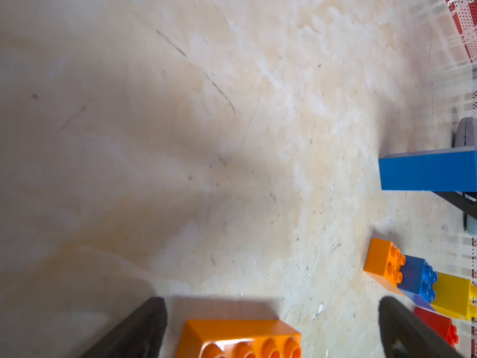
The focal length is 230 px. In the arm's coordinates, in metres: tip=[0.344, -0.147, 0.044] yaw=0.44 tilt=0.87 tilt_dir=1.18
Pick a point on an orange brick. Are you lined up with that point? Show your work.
Orange brick: at (240, 351)
Going straight down, the gripper lands at: (230, 286)
Gap right in the picture ≈ -0.007 m (as if seen from straight overhead; perspective puts the point's pixel right of the landing spot)
Gap up in the picture ≈ -0.019 m
Picture right, in the arm's axes = (cos(yaw), sin(yaw)) = (cos(0.44), sin(0.44)) = (0.905, 0.426)
Picture up, in the arm's axes = (-sin(yaw), cos(yaw)) = (-0.426, 0.905)
Move = gap right × picture right + gap up × picture up = -0.007 × (0.905, 0.426) + (-0.019) × (-0.426, 0.905) = (0.002, -0.020) m
Goal = tip + move = (0.344, -0.147) + (0.002, -0.020) = (0.346, -0.167) m
Length of the move = √(0.002² + (-0.020)²) = 0.02010 m
Lined up (within 0.02 m)? 0.02010 ≥ 0.02, so no
